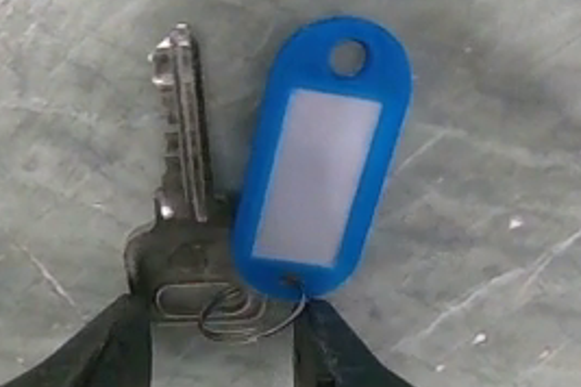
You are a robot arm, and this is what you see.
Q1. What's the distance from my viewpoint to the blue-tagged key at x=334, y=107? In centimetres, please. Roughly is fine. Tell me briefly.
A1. From the lens, the blue-tagged key at x=334, y=107 is about 13 centimetres away.

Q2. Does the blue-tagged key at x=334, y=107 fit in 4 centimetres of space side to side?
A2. yes

